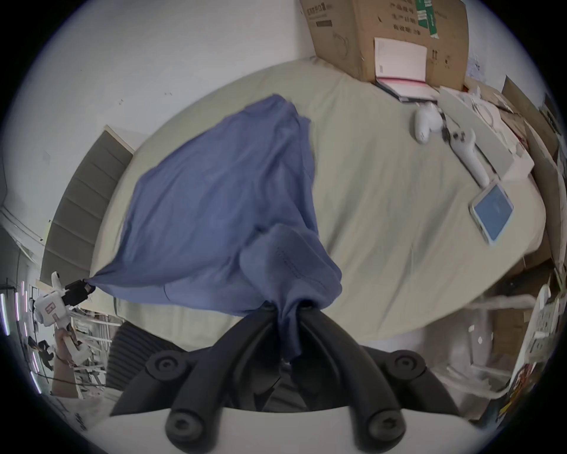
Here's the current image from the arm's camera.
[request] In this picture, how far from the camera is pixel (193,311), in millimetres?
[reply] 224
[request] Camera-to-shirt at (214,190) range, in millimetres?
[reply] 293
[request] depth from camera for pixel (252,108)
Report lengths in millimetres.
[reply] 378
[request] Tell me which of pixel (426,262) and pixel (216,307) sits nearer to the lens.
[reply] pixel (426,262)
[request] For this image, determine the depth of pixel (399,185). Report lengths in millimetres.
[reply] 205
